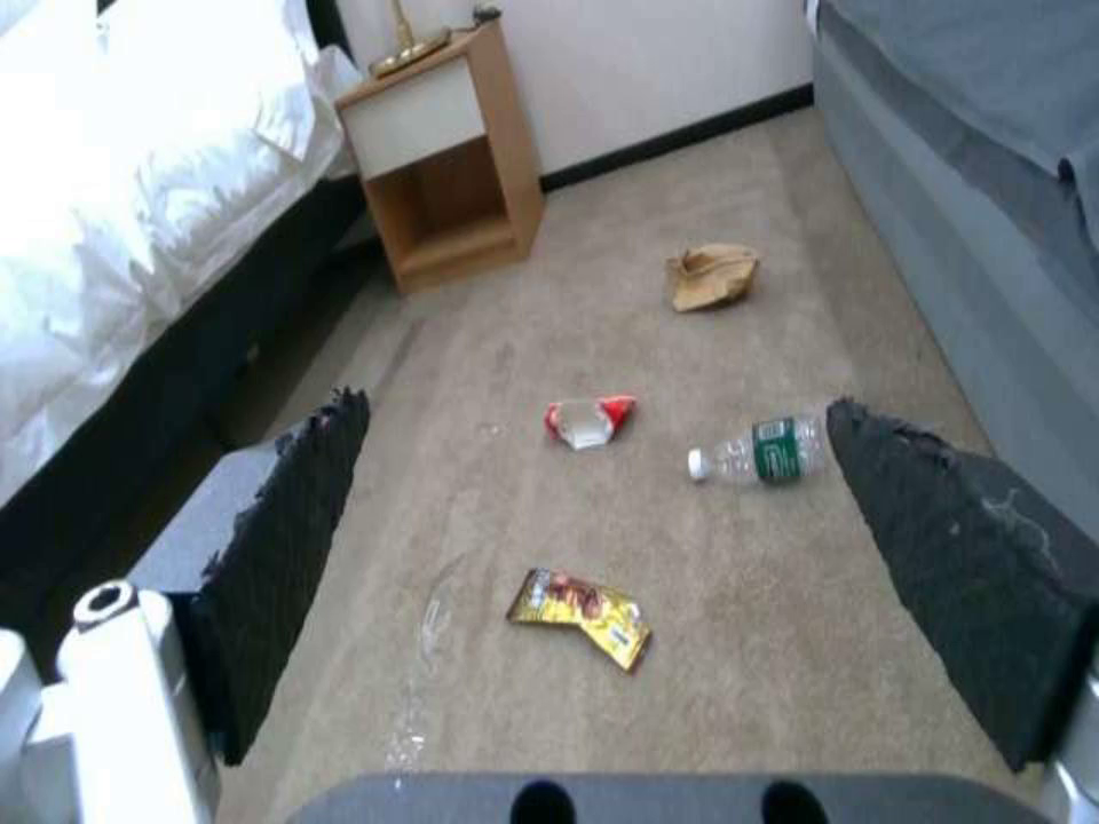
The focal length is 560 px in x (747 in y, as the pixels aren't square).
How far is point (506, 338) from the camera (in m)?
1.31
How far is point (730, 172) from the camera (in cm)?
150.4
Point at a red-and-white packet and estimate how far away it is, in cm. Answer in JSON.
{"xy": [590, 420], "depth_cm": 94.5}
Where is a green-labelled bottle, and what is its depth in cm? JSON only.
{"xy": [763, 449], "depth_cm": 73.8}
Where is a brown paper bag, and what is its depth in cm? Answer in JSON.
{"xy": [710, 277], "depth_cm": 109.3}
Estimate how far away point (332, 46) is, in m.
1.71
